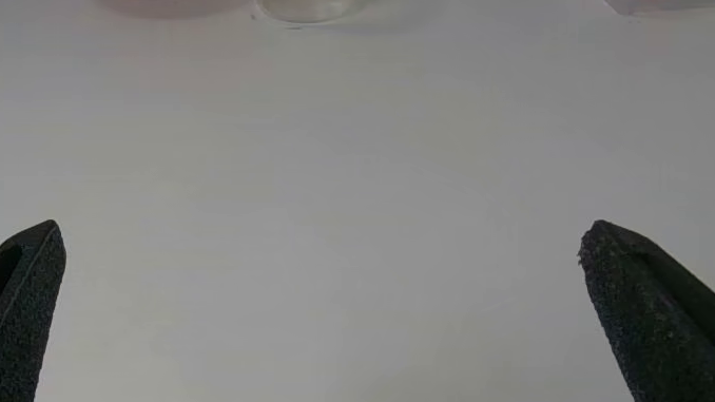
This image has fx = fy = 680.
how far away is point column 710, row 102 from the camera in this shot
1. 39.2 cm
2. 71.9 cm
1
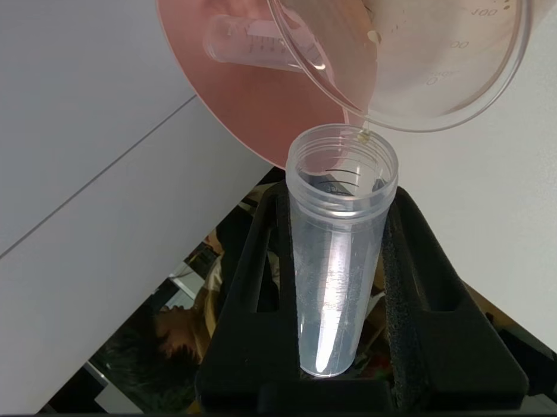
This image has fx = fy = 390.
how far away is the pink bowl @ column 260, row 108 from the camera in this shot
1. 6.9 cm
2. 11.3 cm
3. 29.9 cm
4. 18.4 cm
3
